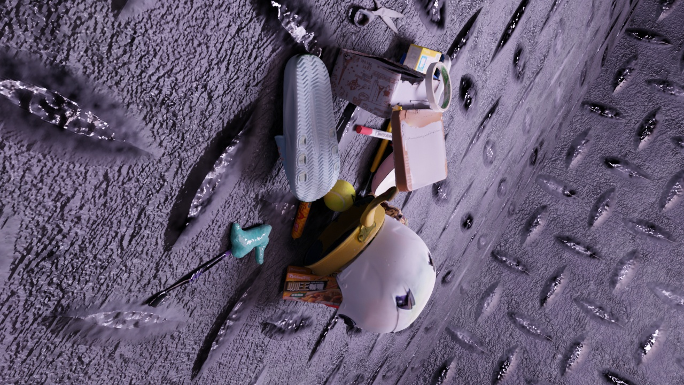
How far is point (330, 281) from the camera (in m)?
1.064
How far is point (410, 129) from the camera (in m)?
0.782
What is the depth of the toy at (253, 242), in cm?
85.2
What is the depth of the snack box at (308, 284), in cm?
104.5
